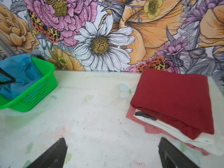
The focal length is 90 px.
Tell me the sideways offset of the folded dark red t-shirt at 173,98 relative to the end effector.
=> The left-right offset of the folded dark red t-shirt at 173,98 with respect to the end effector is 200 mm right.
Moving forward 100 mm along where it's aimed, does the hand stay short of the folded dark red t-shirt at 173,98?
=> Yes
